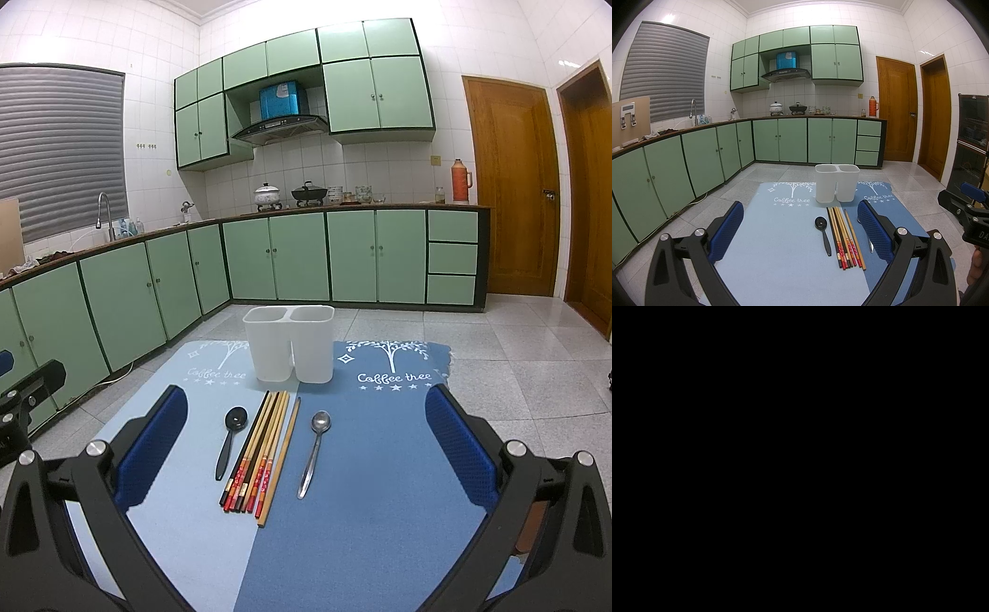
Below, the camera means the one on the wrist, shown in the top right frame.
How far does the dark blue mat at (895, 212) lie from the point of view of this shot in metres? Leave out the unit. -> 0.40
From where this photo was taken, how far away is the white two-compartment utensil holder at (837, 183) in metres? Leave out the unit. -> 0.47
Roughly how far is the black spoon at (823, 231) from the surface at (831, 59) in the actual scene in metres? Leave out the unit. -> 2.25
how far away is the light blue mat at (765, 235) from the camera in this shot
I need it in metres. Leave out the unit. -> 0.34
